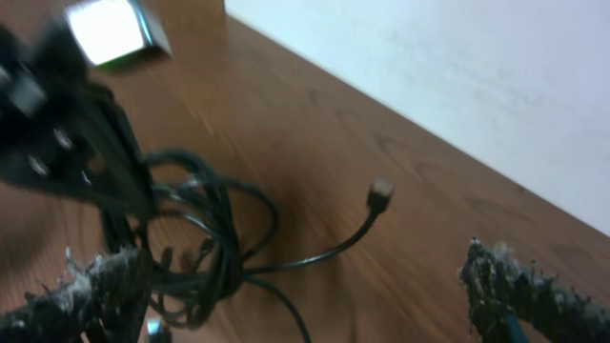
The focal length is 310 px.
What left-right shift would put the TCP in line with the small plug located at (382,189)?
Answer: From here, 13.2 centimeters right.
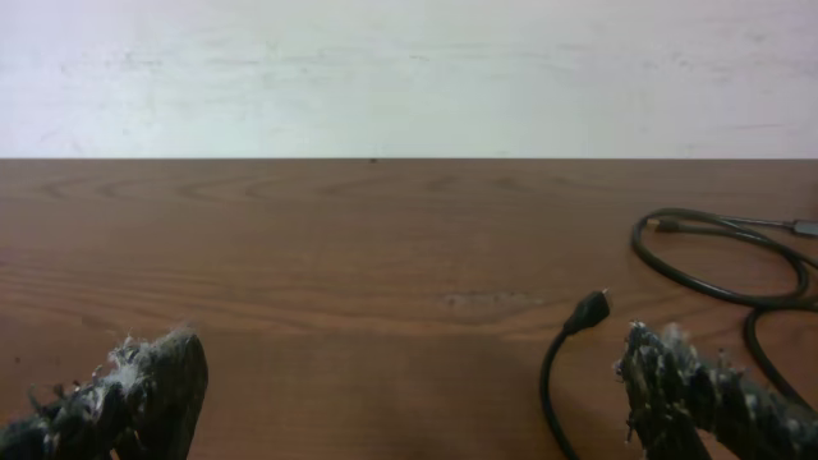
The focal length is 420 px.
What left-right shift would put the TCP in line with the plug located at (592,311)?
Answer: From here, 14.7 centimeters right.
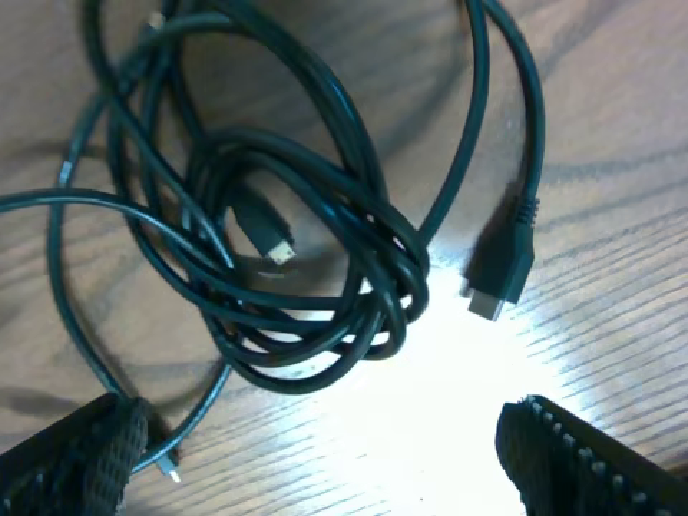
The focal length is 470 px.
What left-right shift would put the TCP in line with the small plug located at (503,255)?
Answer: From here, 7.3 centimeters right.
